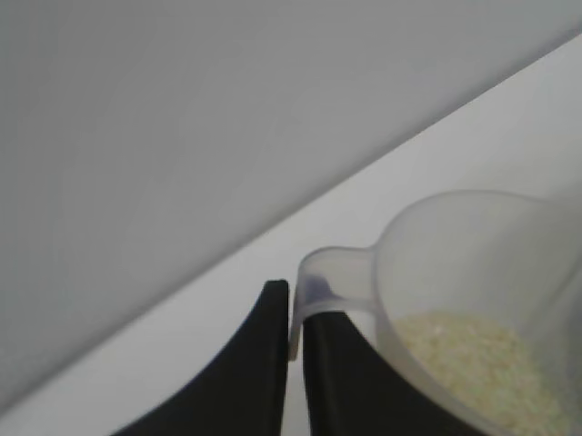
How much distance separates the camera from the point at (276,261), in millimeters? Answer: 381
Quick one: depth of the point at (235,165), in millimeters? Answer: 392
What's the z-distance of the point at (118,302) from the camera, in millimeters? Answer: 370
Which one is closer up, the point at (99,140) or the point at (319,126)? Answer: point at (99,140)
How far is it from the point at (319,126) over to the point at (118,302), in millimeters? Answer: 213
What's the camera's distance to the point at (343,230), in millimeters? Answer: 384
